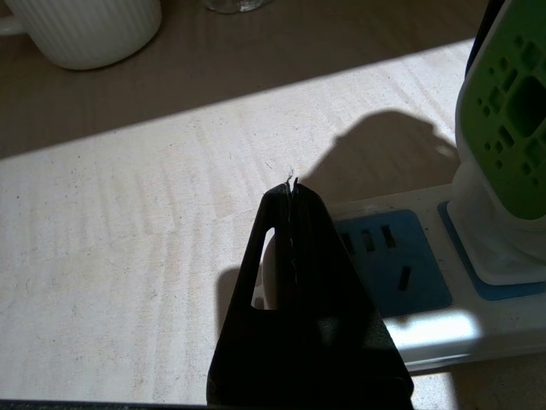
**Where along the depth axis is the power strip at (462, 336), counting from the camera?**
4.4 in

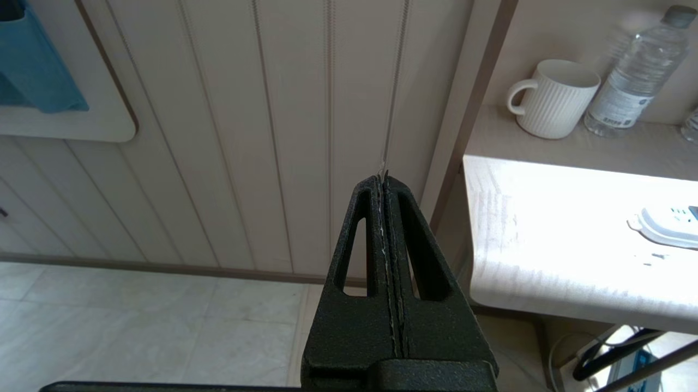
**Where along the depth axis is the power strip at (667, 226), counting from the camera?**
17.0 in

